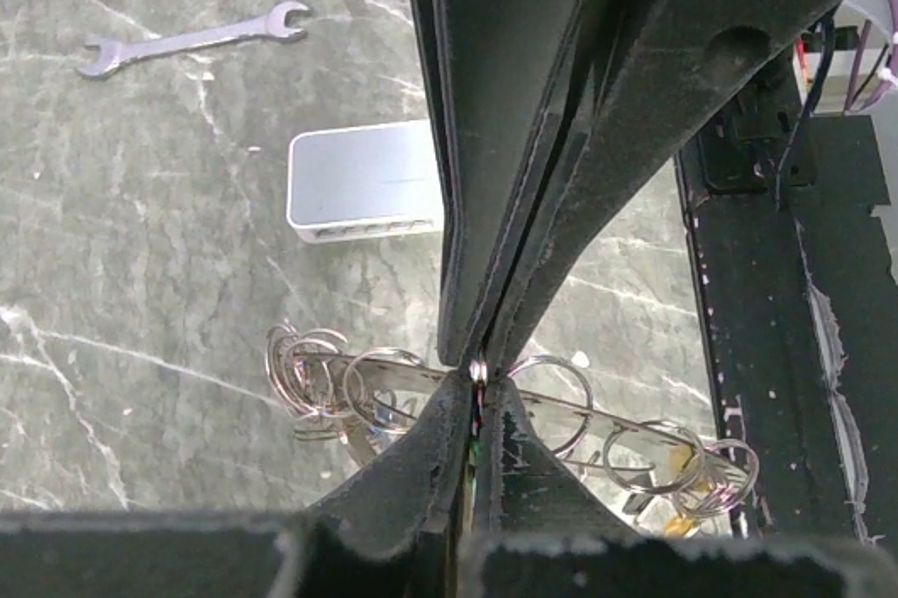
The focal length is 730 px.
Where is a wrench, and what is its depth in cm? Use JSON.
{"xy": [270, 26], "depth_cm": 53.2}
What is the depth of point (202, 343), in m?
0.451
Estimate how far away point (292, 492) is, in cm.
41.6
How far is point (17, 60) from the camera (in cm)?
53.7
